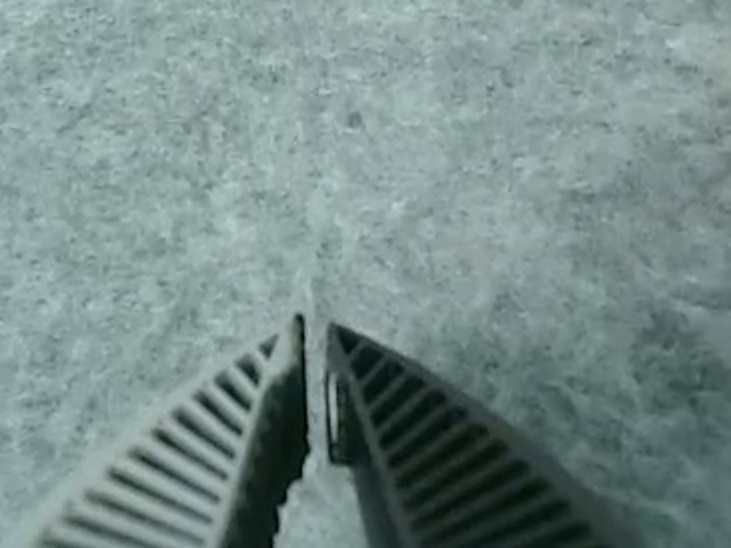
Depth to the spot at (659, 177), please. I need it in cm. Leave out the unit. 18.5
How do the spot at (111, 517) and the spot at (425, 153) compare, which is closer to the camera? spot at (111, 517)
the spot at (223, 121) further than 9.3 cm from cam Yes
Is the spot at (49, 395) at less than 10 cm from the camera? No
